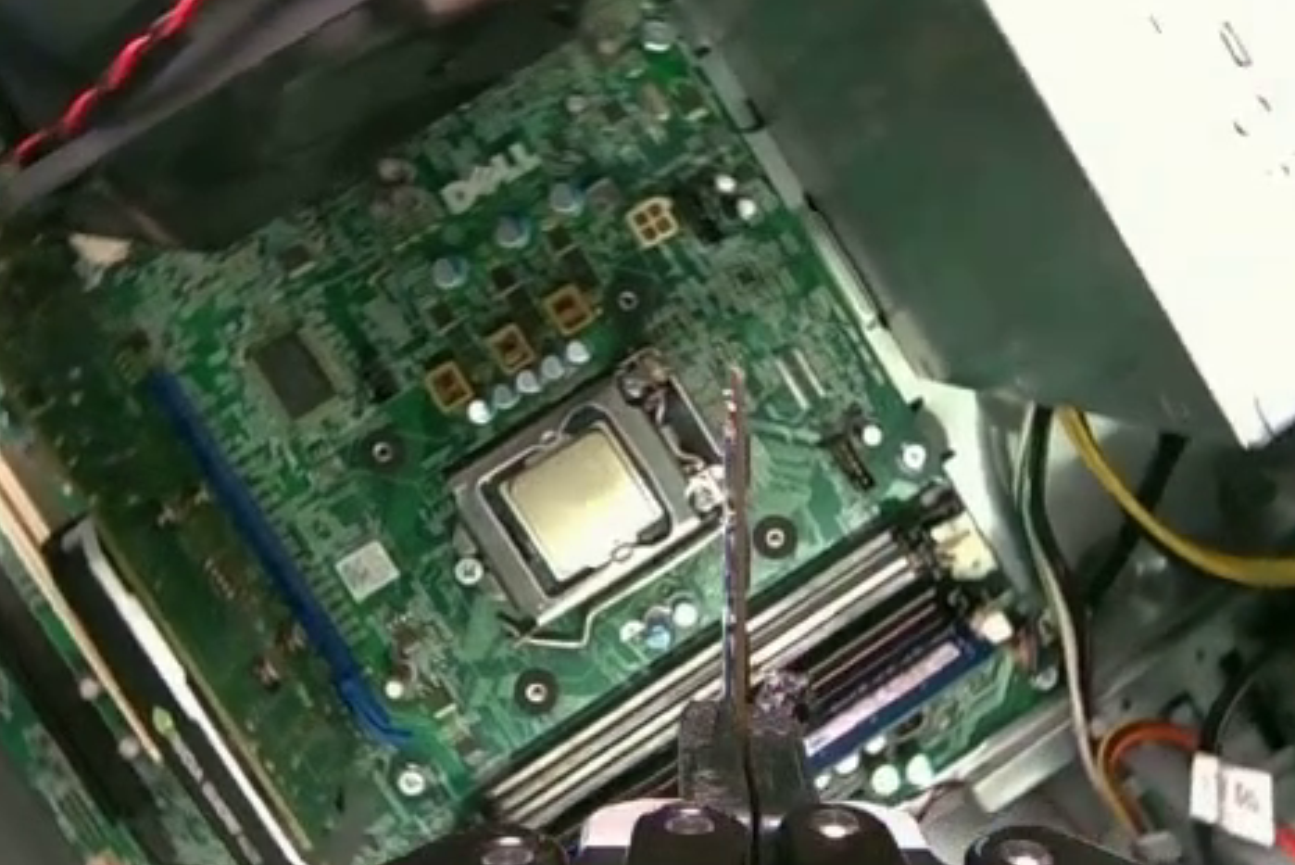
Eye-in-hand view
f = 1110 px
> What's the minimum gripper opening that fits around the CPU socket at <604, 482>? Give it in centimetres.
4.8 centimetres
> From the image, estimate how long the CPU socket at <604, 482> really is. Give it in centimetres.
6.7 centimetres
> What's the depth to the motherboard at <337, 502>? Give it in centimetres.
28.6 centimetres
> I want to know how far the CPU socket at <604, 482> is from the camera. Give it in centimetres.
28.7 centimetres
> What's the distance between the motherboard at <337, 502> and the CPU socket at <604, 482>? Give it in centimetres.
7.0 centimetres
